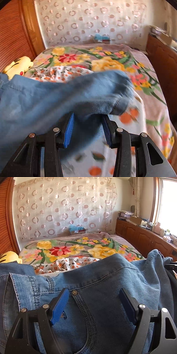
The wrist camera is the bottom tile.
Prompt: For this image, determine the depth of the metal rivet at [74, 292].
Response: The camera is 14.4 centimetres from the metal rivet at [74, 292].

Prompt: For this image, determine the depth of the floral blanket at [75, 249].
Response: The camera is 81.3 centimetres from the floral blanket at [75, 249].

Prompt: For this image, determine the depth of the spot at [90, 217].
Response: The camera is 162.3 centimetres from the spot at [90, 217].

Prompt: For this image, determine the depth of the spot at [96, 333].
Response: The camera is 9.5 centimetres from the spot at [96, 333].

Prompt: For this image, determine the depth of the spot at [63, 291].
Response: The camera is 10.5 centimetres from the spot at [63, 291].

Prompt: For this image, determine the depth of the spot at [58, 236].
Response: The camera is 166.3 centimetres from the spot at [58, 236].

